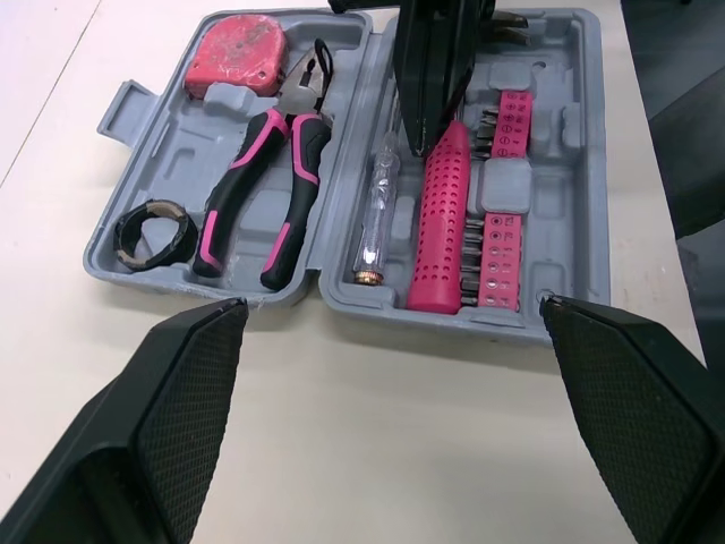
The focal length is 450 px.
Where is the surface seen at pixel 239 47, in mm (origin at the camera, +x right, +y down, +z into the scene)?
(-77, -137, 275)

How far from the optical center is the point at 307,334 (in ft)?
0.671

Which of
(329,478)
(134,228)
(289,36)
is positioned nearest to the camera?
(329,478)

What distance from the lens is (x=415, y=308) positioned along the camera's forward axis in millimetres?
182

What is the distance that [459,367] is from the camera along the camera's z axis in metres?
0.185

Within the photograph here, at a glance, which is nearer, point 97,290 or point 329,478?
point 329,478

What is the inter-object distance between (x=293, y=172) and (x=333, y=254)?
5.4 cm

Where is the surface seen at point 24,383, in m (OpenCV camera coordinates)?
(-0.177, 0.060, 0.229)

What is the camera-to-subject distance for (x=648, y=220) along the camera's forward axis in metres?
0.197

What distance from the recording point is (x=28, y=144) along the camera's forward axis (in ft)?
1.046

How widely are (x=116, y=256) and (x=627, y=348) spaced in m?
0.239

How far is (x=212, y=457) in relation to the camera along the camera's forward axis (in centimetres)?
7.9

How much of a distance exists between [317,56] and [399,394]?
19.1cm

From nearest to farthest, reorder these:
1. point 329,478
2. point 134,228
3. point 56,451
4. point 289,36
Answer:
1. point 56,451
2. point 329,478
3. point 134,228
4. point 289,36

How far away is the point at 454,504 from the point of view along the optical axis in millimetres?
164

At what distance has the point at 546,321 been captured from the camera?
10.1 centimetres

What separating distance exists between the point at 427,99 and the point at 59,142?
10.85 inches

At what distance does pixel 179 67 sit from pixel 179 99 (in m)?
0.019

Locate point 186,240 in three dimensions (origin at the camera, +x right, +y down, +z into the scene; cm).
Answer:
(-9.0, -1.4, 22.5)

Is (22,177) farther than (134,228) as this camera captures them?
Yes

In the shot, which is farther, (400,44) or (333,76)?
(333,76)

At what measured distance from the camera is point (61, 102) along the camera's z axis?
33.3cm

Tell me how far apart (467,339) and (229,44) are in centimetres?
22.8
